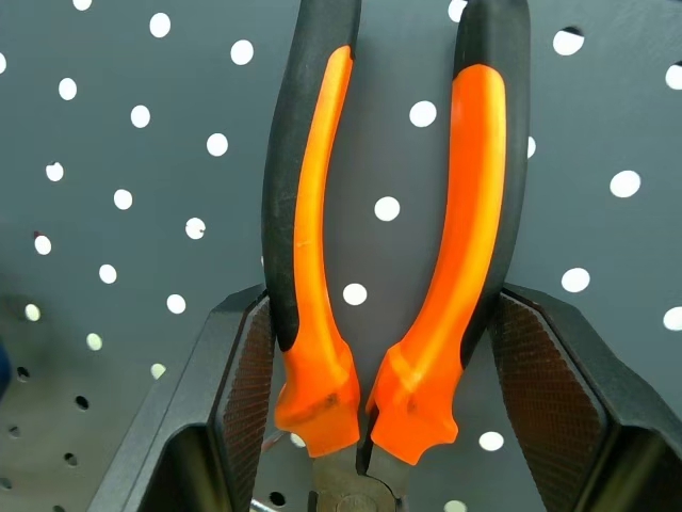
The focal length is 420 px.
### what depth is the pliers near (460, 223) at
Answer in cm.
8.5 cm

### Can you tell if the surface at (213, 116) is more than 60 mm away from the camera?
yes

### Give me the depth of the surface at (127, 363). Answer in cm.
13.0 cm

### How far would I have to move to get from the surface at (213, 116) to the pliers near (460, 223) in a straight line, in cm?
6.8 cm

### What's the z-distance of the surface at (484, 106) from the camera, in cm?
8.1 cm

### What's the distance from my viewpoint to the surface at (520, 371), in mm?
81 mm

